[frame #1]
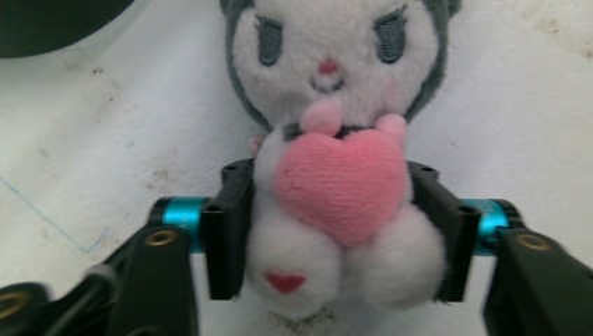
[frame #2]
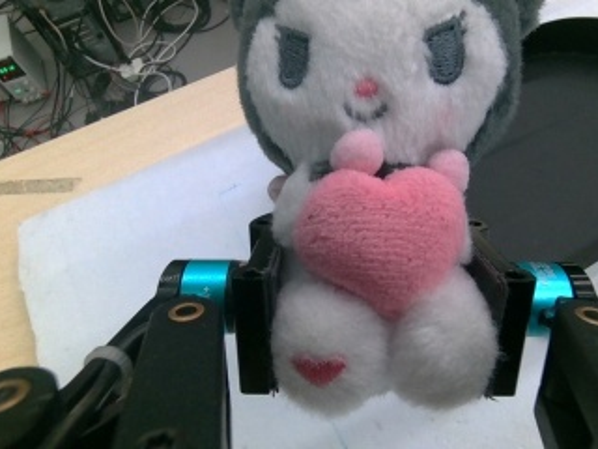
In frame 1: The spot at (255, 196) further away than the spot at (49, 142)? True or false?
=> False.
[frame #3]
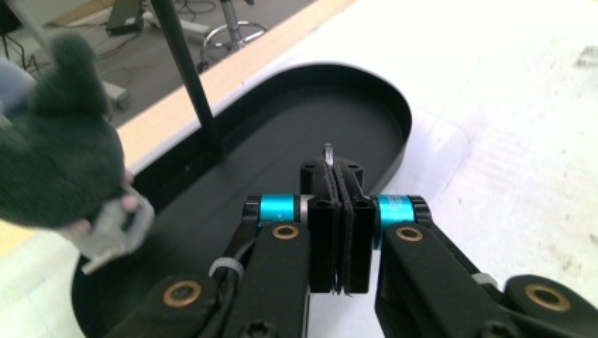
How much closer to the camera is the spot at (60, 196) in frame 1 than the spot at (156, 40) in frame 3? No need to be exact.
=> 163 centimeters.
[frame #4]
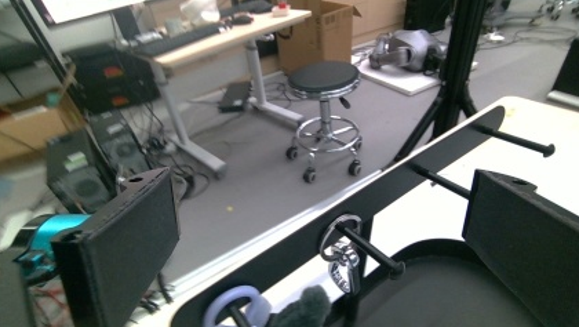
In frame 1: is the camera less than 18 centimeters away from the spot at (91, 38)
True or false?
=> True.
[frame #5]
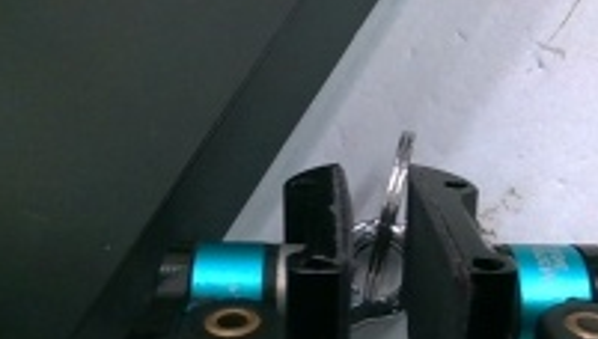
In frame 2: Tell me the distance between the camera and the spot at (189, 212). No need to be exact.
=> 27 centimeters.
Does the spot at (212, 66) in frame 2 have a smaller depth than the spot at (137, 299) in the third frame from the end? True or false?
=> False.
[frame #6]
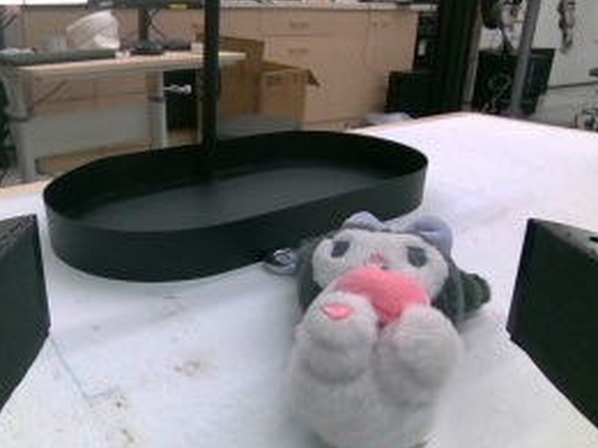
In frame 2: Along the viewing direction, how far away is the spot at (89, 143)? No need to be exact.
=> 33 centimeters.
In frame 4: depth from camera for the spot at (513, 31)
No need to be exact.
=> 294 centimeters.
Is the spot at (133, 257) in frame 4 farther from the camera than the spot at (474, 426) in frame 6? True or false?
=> False.
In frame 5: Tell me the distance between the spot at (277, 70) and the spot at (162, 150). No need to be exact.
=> 4 centimeters.
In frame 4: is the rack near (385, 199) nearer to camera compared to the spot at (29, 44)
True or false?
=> True.
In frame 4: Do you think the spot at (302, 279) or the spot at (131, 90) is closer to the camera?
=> The spot at (302, 279).
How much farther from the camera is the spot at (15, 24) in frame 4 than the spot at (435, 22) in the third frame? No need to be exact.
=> 165 centimeters.
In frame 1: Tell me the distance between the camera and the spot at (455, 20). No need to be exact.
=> 12 centimeters.
